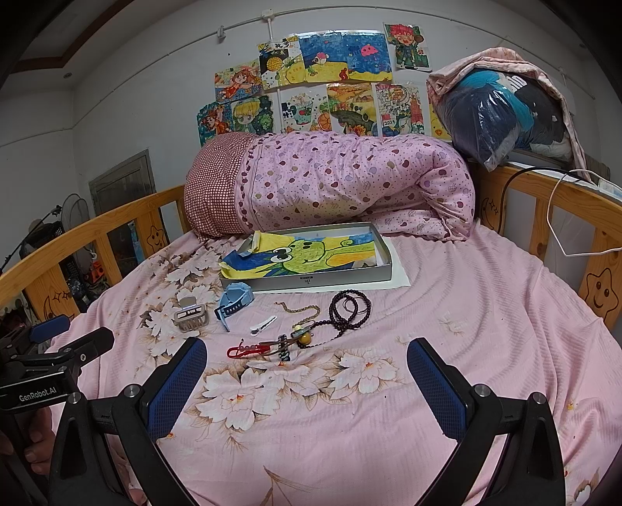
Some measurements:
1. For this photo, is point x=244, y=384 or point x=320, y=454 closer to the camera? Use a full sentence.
Comparing how far point x=244, y=384 and point x=320, y=454 are from the camera, the nearer is point x=320, y=454.
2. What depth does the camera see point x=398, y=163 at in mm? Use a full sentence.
From where the picture was taken, point x=398, y=163 is about 528 millimeters away.
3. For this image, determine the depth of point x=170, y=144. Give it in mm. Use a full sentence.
The picture puts point x=170, y=144 at a depth of 1278 millimeters.
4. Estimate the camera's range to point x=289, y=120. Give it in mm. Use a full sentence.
In this image, the depth of point x=289, y=120 is roughly 1173 millimeters.
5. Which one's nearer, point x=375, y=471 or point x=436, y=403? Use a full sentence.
Looking at point x=375, y=471 and point x=436, y=403, the camera sits closer to point x=436, y=403.
